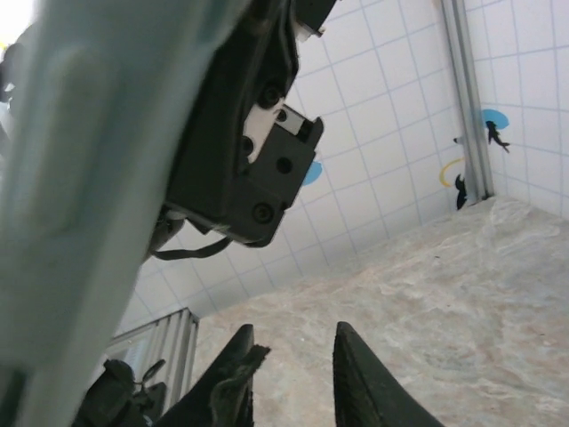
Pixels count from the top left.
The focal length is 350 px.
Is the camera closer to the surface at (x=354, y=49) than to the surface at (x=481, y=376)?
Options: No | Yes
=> No
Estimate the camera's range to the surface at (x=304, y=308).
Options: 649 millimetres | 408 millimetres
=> 649 millimetres
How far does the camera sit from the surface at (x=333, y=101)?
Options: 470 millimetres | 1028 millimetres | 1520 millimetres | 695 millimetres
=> 695 millimetres
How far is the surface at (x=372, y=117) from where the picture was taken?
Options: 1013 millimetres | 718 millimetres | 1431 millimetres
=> 718 millimetres
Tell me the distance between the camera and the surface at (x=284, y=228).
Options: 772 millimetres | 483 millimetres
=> 772 millimetres
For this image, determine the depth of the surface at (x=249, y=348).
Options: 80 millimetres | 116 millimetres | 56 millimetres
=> 80 millimetres
